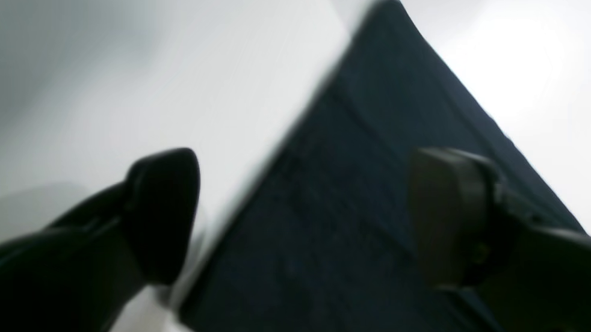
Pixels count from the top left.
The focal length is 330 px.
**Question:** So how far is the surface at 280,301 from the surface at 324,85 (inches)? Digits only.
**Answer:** 6.4

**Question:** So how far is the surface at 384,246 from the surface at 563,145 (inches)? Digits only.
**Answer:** 13.2

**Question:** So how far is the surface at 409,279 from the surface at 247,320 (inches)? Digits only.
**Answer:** 5.1

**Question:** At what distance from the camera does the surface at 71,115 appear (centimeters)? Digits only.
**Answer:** 18.2

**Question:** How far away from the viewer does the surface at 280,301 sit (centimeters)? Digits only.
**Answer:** 20.2

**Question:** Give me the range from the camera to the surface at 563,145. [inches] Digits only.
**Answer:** 16.0

